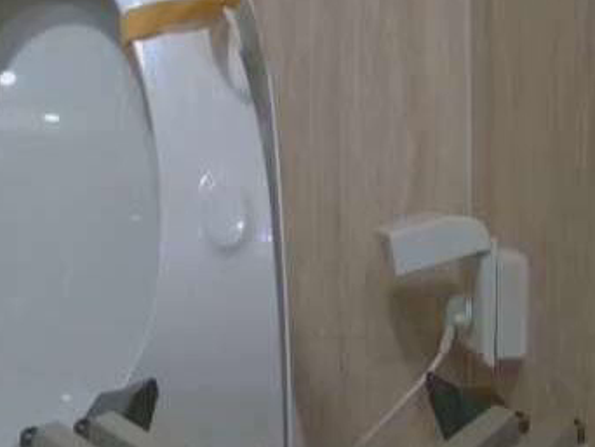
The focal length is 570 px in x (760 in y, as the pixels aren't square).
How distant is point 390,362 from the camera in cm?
71.8

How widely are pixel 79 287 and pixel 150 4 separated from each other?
0.582 feet

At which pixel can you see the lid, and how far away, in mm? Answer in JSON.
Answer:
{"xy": [44, 249], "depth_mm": 449}

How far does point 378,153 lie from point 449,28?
16.0cm

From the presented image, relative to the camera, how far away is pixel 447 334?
698 millimetres

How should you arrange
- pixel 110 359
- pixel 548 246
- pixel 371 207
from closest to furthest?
pixel 110 359 → pixel 548 246 → pixel 371 207

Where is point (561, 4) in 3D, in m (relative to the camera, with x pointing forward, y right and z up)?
(0.597, 0.275, 0.172)

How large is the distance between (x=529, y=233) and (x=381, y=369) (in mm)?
214

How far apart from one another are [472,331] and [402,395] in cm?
11.3

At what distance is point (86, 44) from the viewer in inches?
18.73

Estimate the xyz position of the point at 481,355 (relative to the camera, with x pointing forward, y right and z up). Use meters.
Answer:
(0.643, 0.207, -0.112)

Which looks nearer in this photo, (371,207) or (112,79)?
(112,79)

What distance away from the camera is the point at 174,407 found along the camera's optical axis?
1.146 ft

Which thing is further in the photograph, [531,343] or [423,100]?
[423,100]

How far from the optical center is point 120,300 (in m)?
0.45

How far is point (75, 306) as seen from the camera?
44.5 centimetres

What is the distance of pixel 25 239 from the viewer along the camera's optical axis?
1.475ft

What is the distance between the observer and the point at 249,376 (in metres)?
0.34
